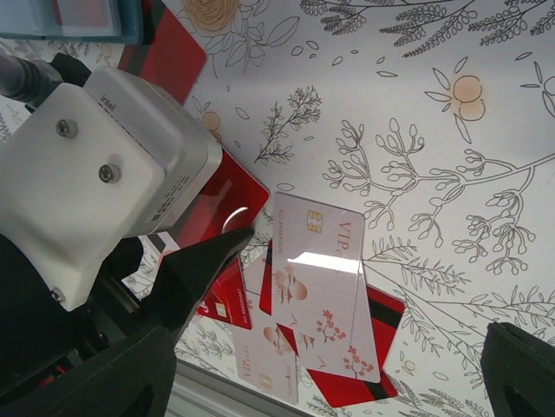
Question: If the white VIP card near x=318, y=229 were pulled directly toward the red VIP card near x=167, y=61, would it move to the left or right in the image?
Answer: left

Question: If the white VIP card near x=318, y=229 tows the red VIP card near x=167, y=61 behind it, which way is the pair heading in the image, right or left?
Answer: right

